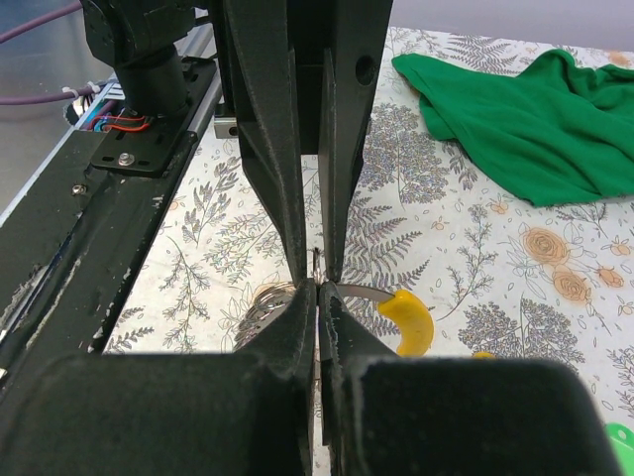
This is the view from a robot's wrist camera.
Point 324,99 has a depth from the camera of 5.7 inches.
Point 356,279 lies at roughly 12.2 inches from the camera.
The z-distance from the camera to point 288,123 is 5.5 inches.
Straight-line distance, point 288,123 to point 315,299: 2.5 inches.
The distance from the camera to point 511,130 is 15.0 inches.
